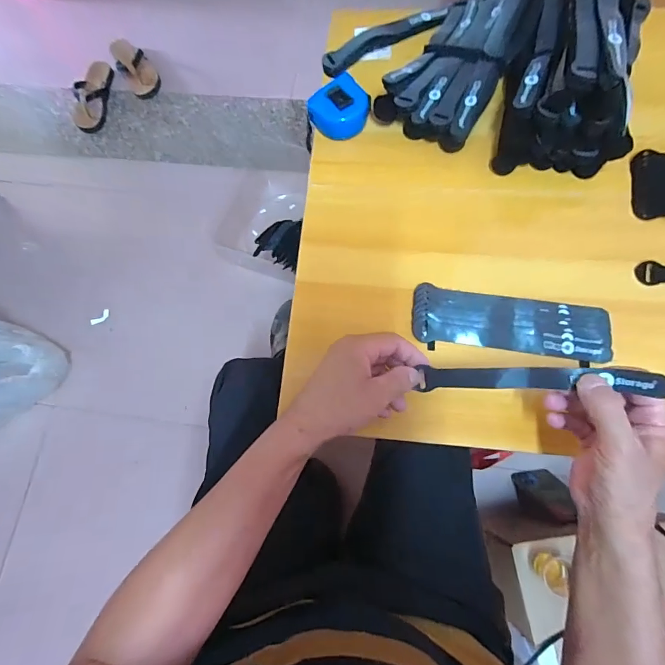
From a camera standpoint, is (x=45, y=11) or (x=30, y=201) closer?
(x=30, y=201)

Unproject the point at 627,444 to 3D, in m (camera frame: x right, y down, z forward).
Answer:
(0.214, 0.081, 0.293)

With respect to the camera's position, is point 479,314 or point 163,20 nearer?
point 479,314

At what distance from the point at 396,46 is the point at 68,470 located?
1067mm

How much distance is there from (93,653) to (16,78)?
1.657 m

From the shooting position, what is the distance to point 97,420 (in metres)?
0.966

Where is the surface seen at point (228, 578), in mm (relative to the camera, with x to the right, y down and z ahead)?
(-85, 201, 330)

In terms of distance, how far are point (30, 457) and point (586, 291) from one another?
1174 millimetres

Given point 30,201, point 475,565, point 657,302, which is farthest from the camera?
point 30,201

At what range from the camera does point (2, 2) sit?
1364mm

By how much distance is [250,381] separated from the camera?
2.018 feet

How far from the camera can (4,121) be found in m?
1.221

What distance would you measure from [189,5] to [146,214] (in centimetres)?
88.9

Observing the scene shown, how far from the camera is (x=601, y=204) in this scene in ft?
1.540

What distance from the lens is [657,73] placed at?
580mm

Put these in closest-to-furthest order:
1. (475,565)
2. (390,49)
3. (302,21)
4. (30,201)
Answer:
(475,565)
(390,49)
(30,201)
(302,21)

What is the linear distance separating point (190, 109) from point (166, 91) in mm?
121

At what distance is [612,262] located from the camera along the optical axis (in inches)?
17.84

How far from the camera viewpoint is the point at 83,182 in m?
1.147

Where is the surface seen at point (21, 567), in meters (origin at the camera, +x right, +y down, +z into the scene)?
(-0.691, 0.521, 0.896)

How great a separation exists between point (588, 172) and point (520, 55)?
6.34 inches

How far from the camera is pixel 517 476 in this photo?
2.769 ft

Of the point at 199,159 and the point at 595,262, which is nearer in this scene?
the point at 595,262
